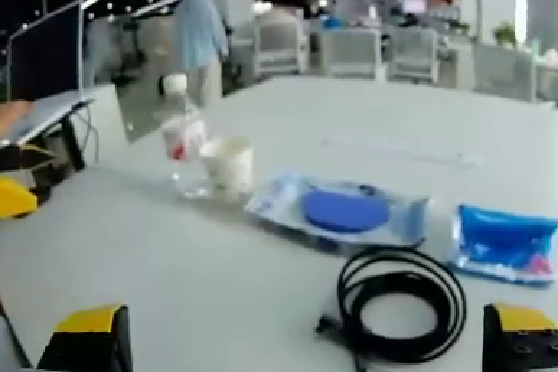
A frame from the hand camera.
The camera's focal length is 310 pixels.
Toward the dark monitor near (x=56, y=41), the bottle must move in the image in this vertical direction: up.
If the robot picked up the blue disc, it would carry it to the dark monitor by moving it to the left in the frame.
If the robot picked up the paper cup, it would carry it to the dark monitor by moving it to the left in the frame.
